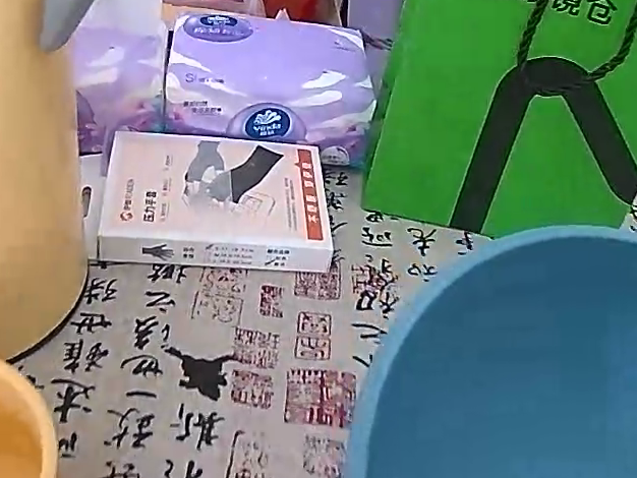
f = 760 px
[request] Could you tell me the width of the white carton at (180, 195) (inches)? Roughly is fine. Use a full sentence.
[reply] The physical width of the white carton at (180, 195) comes out to 5 inches.
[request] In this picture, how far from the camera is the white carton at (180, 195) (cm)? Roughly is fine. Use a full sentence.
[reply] The distance from the camera to the white carton at (180, 195) is 42 centimeters.
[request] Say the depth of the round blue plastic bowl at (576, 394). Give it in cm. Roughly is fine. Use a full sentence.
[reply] The camera sees the round blue plastic bowl at (576, 394) at a depth of 20 centimeters.
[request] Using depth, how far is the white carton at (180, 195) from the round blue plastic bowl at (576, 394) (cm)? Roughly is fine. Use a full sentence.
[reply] The round blue plastic bowl at (576, 394) lies at a distance from the white carton at (180, 195) of about 29 centimeters.
